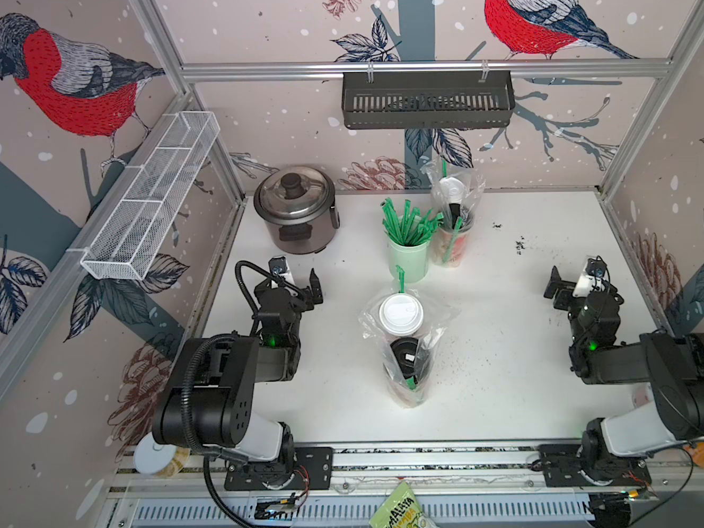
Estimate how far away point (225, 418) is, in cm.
44.2
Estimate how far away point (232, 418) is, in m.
0.44
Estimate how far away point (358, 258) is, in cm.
108.2
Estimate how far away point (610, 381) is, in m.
0.65
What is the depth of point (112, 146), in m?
0.77
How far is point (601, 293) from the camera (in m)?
0.73
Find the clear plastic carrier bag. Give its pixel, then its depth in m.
(456, 189), 0.992 m
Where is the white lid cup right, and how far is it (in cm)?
(454, 187), 99.6 cm
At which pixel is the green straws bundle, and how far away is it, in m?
(411, 228), 0.980 m
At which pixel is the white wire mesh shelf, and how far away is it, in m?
(183, 137), 0.931 m
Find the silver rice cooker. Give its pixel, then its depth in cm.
(299, 210), 93.8 cm
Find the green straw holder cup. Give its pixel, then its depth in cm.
(413, 259), 96.4 cm
